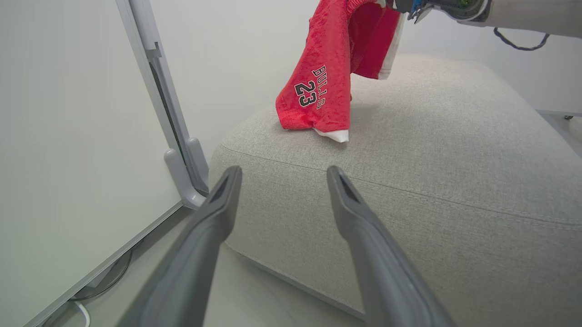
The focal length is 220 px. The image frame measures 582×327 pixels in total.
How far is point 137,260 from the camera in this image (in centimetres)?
57.8

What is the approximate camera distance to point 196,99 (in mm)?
646

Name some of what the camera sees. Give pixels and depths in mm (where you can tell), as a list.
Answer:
- seat (454, 159): 251 mm
- cable (99, 293)

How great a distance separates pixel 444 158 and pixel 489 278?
12.8 cm

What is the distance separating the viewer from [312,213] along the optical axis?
0.292 m

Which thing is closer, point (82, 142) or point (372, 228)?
point (372, 228)

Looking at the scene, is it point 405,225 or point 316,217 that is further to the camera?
point 316,217

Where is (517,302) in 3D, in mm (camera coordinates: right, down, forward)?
(220, 142, 200)

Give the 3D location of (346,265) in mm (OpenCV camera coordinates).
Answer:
(74, 145, 295)

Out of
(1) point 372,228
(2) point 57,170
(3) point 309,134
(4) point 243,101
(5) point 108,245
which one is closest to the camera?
(1) point 372,228

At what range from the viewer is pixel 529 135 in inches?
10.54

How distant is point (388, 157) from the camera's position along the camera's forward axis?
272 mm

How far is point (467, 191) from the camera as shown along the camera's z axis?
0.223 meters

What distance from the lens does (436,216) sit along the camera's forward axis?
22.5 centimetres

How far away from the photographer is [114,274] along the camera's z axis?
0.541 m

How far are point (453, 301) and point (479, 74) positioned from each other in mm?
481

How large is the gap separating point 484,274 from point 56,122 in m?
0.666

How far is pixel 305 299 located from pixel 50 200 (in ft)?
1.763
